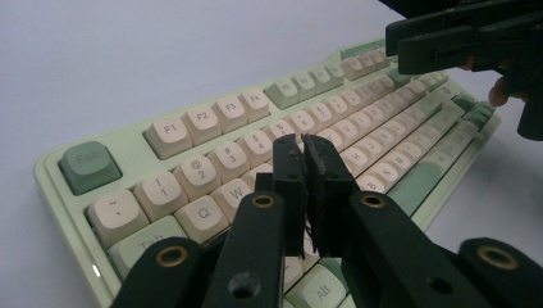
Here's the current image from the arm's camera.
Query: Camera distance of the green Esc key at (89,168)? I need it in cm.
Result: 11.4 centimetres
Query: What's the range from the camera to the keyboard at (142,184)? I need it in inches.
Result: 4.6 inches
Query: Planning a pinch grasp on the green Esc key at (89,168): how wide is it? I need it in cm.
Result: 2.0 centimetres
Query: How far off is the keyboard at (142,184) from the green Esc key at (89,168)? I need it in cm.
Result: 2.2 centimetres
